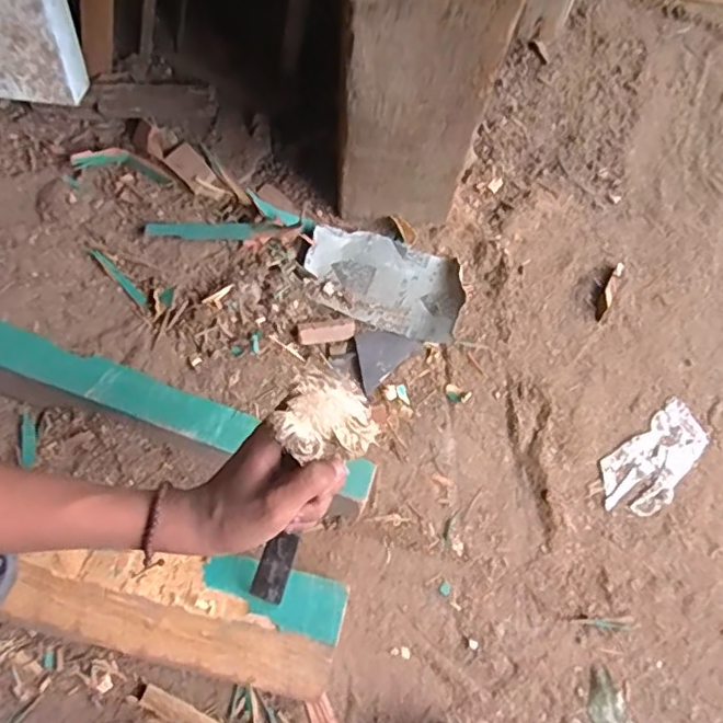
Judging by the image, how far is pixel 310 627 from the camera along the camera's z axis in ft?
1.620

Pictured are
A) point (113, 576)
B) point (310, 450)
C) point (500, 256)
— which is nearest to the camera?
point (310, 450)

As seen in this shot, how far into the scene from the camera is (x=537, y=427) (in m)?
0.607

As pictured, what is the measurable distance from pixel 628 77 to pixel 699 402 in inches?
15.97

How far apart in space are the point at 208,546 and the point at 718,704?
0.472 m

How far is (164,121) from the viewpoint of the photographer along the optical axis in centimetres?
66.9

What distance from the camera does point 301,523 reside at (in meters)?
0.416

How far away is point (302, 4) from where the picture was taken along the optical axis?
1.991 feet

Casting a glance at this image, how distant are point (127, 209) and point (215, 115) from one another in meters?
0.143

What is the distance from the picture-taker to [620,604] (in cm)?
56.6

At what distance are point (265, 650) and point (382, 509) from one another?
154 millimetres

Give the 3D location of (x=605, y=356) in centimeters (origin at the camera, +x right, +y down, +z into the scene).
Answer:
(24.9, -0.5, 64.0)

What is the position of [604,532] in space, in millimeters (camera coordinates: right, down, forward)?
(227, 160, 587)

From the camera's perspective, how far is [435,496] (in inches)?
22.94

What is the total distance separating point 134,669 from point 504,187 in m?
0.586

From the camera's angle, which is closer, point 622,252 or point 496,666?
point 496,666

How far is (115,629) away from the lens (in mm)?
500

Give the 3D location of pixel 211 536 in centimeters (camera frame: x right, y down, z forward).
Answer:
(-9.1, 10.7, 38.4)

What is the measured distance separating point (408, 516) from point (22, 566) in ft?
1.048

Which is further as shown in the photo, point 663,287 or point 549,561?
point 663,287

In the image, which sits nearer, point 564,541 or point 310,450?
point 310,450

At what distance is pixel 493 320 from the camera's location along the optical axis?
64.7 cm

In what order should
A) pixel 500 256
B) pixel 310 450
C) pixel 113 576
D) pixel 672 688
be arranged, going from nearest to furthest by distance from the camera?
pixel 310 450 → pixel 113 576 → pixel 672 688 → pixel 500 256
